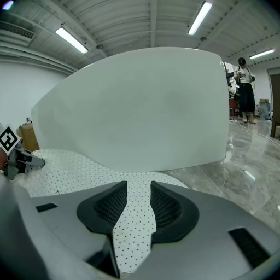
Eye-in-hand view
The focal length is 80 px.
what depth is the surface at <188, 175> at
323 millimeters
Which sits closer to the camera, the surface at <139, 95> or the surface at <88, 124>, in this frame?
the surface at <139, 95>
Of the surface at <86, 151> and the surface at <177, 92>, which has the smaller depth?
the surface at <177, 92>
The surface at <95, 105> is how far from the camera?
310 millimeters
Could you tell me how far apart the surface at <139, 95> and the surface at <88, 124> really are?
254 millimeters
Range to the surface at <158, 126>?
318 millimeters
